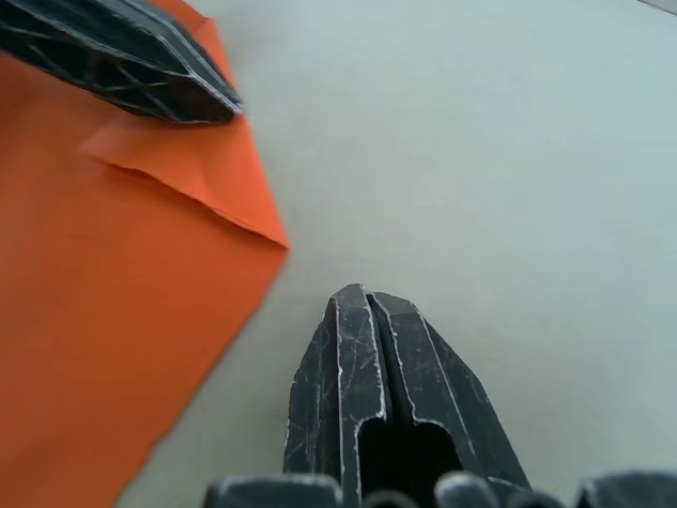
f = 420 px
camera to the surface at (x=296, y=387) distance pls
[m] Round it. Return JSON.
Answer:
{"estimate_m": 0.07}
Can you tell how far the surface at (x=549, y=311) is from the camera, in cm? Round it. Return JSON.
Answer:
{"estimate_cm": 10}
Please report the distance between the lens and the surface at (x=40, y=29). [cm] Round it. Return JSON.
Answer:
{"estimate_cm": 10}
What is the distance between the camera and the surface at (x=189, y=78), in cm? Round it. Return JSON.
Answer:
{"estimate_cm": 11}
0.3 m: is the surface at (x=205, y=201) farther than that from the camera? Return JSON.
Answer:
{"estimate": false}
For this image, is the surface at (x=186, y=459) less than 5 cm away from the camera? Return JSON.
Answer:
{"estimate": false}
